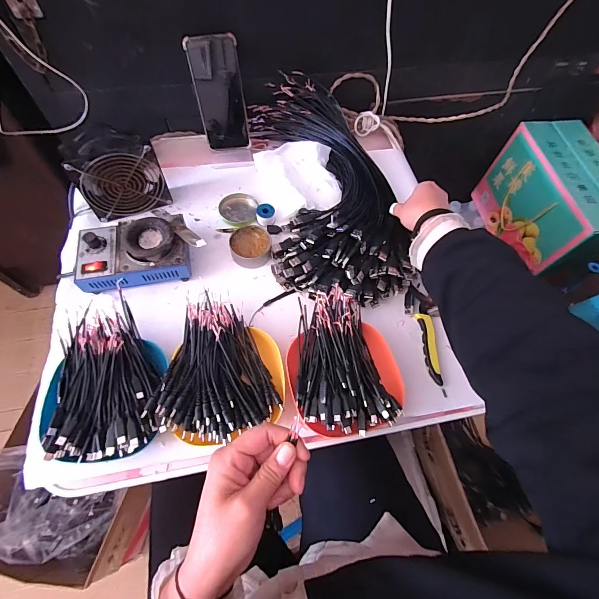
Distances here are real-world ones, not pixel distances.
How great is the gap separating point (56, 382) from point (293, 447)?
0.30 metres

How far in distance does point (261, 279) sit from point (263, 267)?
2.2cm

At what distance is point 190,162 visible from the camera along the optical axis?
0.62m

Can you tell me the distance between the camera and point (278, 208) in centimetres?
56.2

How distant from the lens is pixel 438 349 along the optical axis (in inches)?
18.13

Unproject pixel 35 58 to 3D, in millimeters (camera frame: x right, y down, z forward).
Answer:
(-392, -358, 497)

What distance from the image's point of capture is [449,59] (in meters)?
0.65

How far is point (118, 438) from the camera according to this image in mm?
353

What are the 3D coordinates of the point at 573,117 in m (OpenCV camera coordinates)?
(0.640, -0.426, 0.780)

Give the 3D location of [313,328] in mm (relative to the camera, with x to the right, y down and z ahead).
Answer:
(18, 38, 435)

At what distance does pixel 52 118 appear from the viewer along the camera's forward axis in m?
0.58

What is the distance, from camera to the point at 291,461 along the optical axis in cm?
27.7

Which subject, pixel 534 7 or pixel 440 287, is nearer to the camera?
pixel 440 287

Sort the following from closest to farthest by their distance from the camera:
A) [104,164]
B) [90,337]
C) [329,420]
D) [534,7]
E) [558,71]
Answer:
1. [329,420]
2. [90,337]
3. [104,164]
4. [534,7]
5. [558,71]

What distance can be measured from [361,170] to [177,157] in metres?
0.33

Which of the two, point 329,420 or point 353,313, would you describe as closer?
point 329,420

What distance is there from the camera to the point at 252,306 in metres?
0.49

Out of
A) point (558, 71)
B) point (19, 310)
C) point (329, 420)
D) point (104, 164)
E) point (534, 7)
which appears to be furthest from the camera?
point (19, 310)

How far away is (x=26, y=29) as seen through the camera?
1.540 feet

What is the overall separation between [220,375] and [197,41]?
495 millimetres

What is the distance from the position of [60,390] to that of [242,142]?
1.582 feet

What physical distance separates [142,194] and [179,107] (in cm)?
22.5
